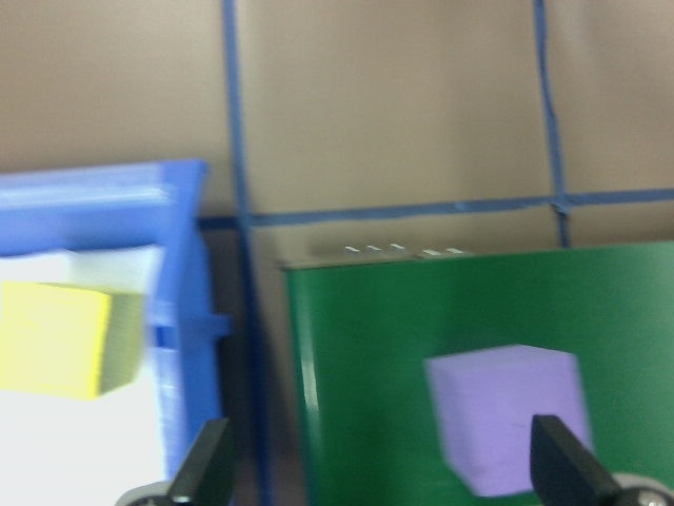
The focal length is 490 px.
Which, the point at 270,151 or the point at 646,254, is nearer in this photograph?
the point at 646,254

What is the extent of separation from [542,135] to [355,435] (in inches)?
10.24

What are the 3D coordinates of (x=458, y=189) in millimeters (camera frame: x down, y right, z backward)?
(-49, 89, -371)

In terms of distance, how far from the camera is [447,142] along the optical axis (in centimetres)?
37.3

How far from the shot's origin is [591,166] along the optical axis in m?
0.371

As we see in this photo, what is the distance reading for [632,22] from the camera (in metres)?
0.378

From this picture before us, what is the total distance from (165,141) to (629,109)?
35.8 centimetres

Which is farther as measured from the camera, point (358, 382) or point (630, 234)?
point (630, 234)

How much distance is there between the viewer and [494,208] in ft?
1.212

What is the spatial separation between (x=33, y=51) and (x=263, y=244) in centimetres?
23.8

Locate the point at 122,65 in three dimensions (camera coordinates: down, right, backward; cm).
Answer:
(-14.6, -17.1, -38.0)

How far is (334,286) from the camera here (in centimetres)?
30.0

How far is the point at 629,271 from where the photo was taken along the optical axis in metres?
0.304

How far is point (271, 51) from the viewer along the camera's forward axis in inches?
14.96

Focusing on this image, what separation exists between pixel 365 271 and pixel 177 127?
0.194m

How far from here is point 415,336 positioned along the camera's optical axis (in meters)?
0.300

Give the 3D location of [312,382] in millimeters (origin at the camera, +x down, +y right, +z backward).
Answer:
(78, -18, -294)

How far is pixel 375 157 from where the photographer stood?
0.373 m

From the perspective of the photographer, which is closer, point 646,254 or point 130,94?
point 646,254

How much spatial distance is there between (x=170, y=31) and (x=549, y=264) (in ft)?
1.075

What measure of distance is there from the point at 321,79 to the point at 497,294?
0.689 ft
